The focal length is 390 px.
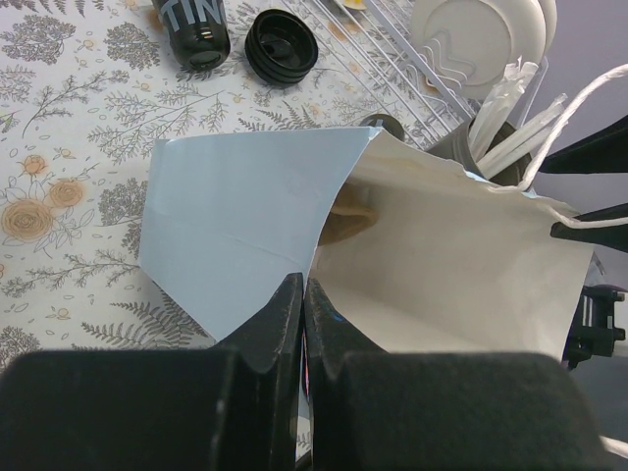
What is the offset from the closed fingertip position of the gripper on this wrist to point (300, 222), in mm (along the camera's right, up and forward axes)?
(-1, 25, 15)

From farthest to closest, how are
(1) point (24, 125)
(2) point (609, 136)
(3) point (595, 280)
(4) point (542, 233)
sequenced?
(3) point (595, 280) > (1) point (24, 125) > (4) point (542, 233) > (2) point (609, 136)

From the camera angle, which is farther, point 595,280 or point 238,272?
point 595,280

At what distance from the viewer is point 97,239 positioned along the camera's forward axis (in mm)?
374

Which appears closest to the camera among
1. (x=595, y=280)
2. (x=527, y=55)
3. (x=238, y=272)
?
(x=238, y=272)

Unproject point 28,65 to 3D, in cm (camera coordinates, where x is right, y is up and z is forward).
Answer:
(-28.4, 17.8, 39.0)

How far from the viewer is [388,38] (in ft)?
2.087

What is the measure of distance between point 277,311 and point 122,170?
36.2 centimetres

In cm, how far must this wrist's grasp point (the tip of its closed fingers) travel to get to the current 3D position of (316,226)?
2.5

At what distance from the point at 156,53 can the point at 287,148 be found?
366 mm

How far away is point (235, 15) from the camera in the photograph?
0.517 meters

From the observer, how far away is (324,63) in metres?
0.562

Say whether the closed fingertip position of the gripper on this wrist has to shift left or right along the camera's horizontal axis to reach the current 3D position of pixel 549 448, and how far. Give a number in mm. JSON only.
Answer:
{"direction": "right", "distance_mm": 20}

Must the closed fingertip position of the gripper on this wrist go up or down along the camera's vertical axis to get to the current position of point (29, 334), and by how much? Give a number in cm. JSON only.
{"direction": "down", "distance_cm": 6.5}

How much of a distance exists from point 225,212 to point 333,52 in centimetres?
45.7

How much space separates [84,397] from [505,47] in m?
0.631

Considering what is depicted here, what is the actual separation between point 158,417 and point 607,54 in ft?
2.614

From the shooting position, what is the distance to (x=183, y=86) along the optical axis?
1.499 feet

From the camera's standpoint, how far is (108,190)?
15.34 inches

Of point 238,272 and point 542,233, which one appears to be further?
point 542,233

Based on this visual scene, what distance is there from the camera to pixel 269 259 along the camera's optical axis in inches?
6.89

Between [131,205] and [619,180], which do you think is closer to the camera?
[131,205]

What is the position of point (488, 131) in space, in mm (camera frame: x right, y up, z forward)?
(194, 114, 408)

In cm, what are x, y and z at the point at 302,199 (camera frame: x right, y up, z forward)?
(-0.2, 1.7, 16.7)

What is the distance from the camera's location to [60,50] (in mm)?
407

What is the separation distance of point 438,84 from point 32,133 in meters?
0.567

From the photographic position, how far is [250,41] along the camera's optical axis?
0.470m
